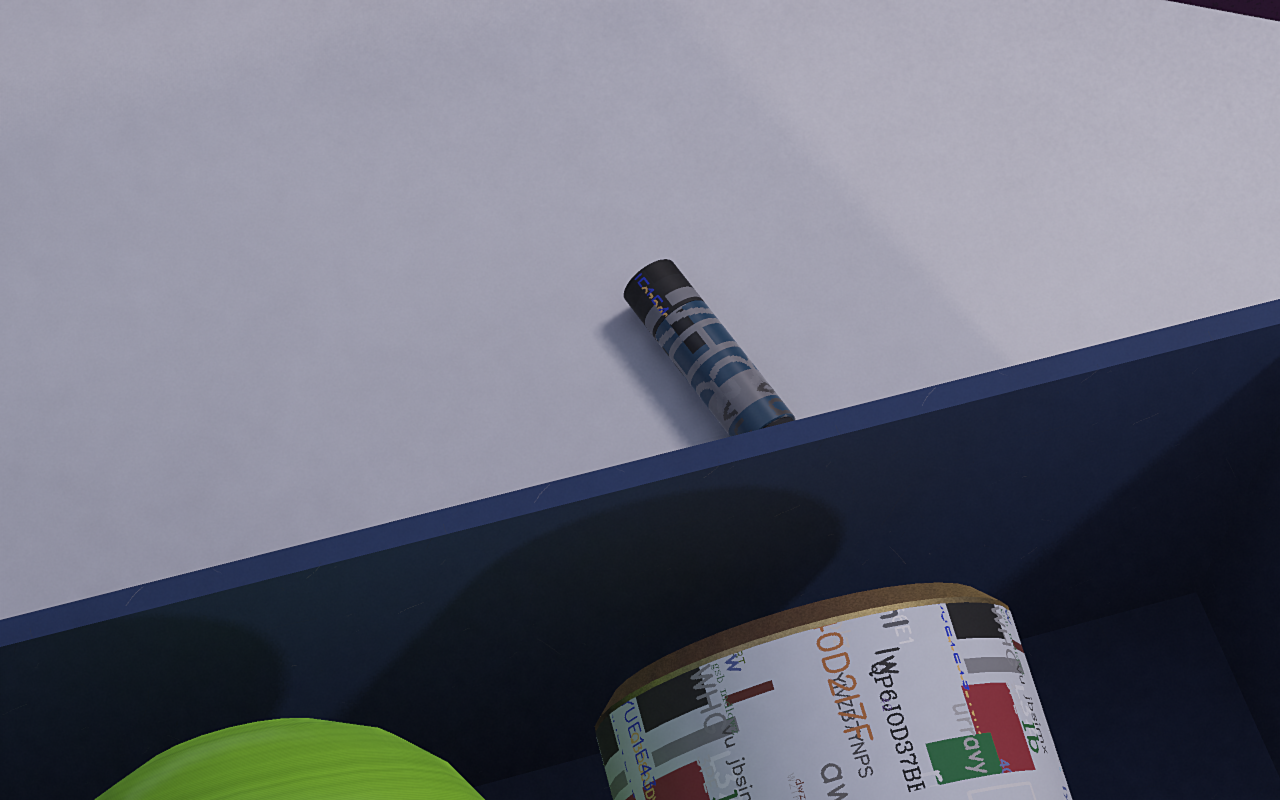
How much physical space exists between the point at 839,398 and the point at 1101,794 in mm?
110

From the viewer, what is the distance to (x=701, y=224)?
1.958 ft

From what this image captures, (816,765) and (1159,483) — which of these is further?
(1159,483)

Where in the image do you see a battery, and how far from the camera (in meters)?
(704, 350), 0.563 meters

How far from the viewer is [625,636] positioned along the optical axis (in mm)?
478

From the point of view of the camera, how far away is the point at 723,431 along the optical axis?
1.865 ft

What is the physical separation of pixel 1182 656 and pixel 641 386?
5.35 inches

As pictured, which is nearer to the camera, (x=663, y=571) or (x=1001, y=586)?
(x=663, y=571)

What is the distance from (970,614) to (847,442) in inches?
1.78

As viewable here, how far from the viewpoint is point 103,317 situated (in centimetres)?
58.1

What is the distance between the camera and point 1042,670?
1.761 feet

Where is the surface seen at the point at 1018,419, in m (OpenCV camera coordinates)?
(0.068, 0.004, 0.446)

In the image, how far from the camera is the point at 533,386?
1.882 ft

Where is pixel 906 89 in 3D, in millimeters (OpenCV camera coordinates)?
(66, -77, 618)

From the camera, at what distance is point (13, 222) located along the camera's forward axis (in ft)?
1.947

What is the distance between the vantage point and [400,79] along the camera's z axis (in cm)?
61.7

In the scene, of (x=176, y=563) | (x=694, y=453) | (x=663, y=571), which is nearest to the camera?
(x=694, y=453)
